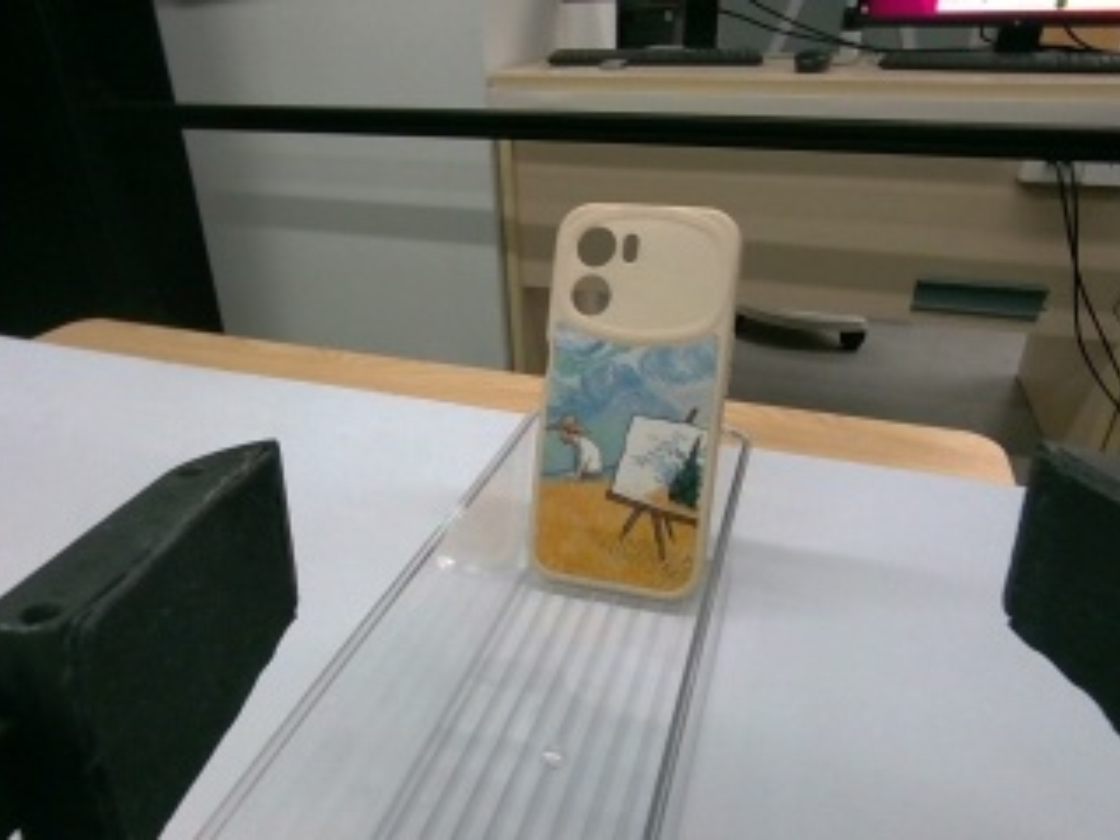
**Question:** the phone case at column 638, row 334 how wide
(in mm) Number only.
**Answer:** 76

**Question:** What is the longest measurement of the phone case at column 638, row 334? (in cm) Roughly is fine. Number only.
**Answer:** 16

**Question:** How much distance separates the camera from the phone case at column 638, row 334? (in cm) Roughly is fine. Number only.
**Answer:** 33

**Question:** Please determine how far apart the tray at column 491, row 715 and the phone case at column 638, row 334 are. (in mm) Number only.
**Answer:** 164

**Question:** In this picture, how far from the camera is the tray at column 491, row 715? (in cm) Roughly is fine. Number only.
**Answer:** 28

